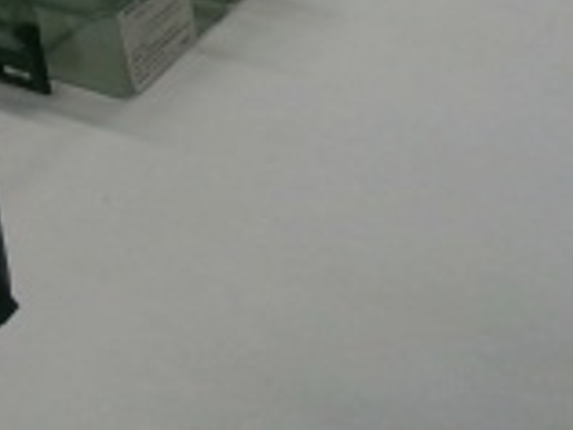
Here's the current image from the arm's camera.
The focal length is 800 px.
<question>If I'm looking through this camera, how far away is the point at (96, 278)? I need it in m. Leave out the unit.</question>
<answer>0.203</answer>
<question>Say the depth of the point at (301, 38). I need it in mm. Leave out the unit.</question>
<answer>274</answer>
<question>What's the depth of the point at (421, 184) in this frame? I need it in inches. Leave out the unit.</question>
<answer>8.5</answer>
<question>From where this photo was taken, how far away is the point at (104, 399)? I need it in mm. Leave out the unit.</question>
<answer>178</answer>
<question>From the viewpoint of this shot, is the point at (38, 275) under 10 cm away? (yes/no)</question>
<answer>no</answer>
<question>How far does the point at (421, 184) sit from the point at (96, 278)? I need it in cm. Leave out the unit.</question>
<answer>8.8</answer>
